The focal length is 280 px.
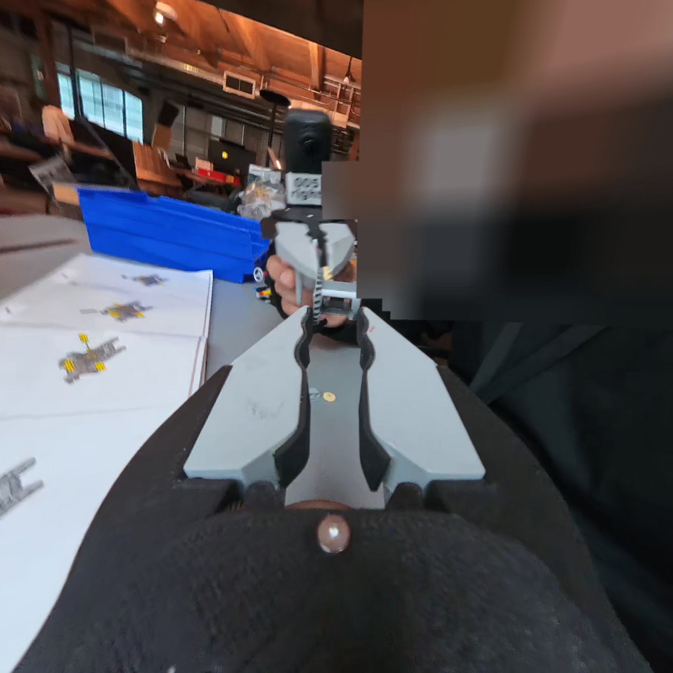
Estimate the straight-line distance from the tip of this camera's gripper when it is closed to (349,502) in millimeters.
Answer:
133

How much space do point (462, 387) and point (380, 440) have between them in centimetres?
3.3

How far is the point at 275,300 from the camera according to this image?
30.5 centimetres

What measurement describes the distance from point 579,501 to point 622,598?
5.8 centimetres

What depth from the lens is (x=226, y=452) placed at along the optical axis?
0.221ft

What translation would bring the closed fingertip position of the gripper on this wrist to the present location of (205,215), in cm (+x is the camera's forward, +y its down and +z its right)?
(51.1, -26.9, -30.7)

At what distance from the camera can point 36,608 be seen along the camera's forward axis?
10.9 centimetres

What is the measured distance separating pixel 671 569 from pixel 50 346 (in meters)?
0.467

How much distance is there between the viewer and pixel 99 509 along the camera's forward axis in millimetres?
57

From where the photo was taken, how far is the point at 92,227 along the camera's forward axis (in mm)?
486

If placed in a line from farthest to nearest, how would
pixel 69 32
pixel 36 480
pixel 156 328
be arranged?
pixel 69 32, pixel 156 328, pixel 36 480

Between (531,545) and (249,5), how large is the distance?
4.859 metres

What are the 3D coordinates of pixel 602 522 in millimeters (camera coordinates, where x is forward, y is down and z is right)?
(198, 130, 186)

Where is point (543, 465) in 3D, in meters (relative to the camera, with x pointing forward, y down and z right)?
(0.236, 0.108, 0.173)

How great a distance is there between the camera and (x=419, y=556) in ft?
0.155

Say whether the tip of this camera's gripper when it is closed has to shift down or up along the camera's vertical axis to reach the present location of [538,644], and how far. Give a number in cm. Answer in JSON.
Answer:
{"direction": "down", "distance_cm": 5.7}

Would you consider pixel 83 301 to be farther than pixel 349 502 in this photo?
Yes

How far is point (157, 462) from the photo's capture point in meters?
0.065

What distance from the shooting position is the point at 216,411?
78 mm

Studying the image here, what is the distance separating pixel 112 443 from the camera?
178 millimetres

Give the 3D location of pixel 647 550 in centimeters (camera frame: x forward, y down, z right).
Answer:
(17.8, 13.5, 19.6)

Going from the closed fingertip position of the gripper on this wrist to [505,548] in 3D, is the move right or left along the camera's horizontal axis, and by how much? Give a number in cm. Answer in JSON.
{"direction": "right", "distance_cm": 2.9}

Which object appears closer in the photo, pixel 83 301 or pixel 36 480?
pixel 36 480

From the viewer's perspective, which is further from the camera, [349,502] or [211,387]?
[349,502]

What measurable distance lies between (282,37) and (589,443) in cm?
680.6

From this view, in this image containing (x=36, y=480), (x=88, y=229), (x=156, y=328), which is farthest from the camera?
(x=88, y=229)
